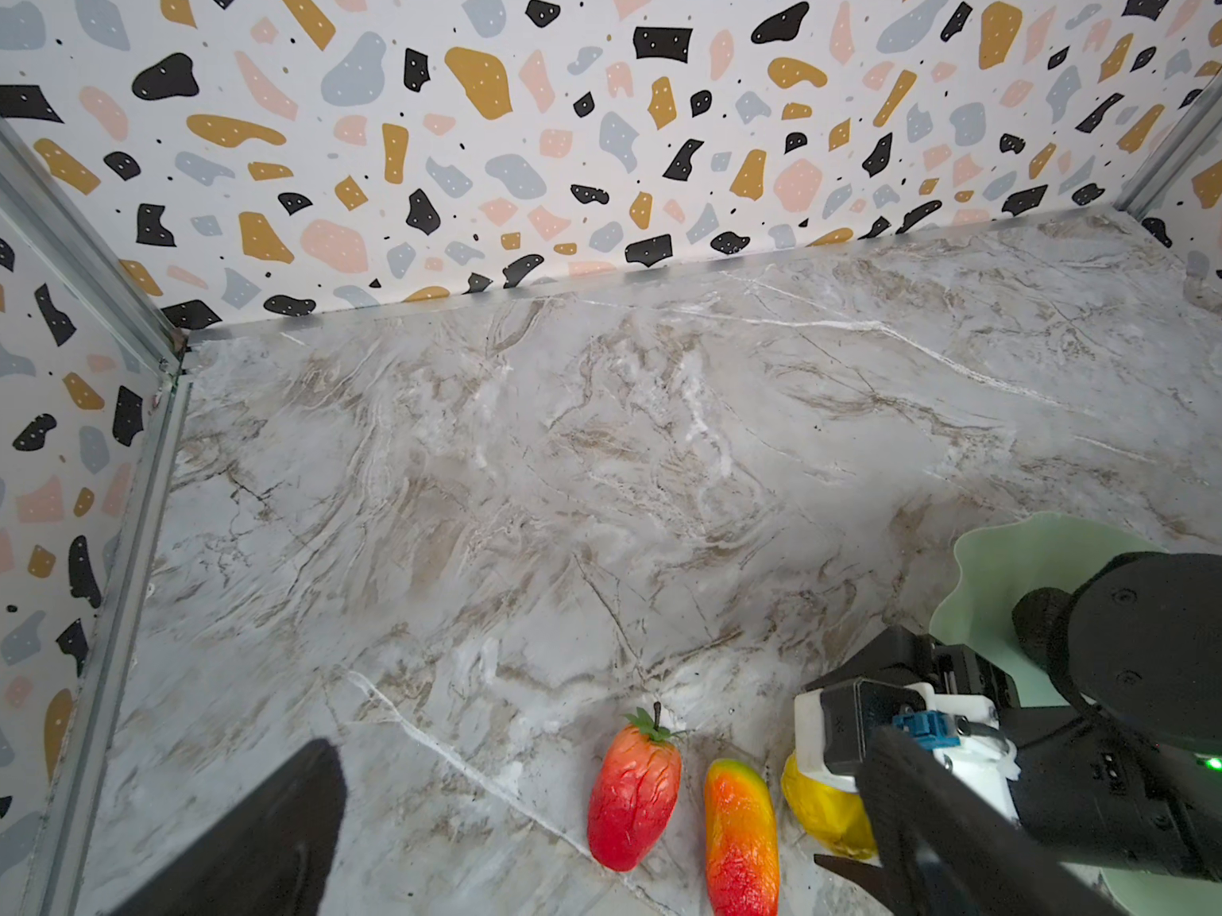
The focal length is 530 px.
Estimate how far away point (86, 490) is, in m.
0.45
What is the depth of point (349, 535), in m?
0.43
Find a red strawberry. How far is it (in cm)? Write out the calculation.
Location: (635, 794)
Opposite edges: (600, 772), (675, 801)
Size in the image = √((675 - 600)² + (801 - 772)²) = 80 px
Real size ≈ 4.6 cm
Depth = focal length × real size / size in the image = 530 × 4.6 / 80 = 30.5 cm
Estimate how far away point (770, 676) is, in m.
0.38
